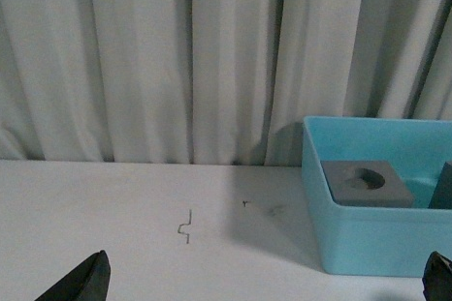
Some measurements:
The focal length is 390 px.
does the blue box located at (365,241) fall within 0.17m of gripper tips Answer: No.
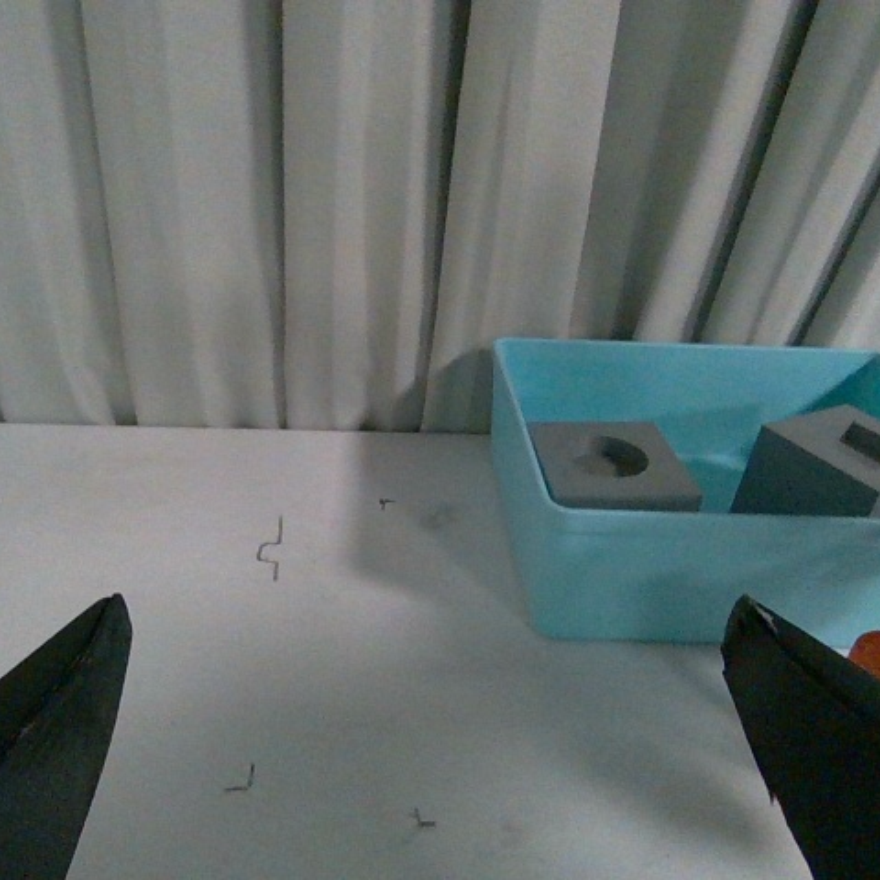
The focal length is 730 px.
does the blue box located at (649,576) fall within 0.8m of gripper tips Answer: Yes.
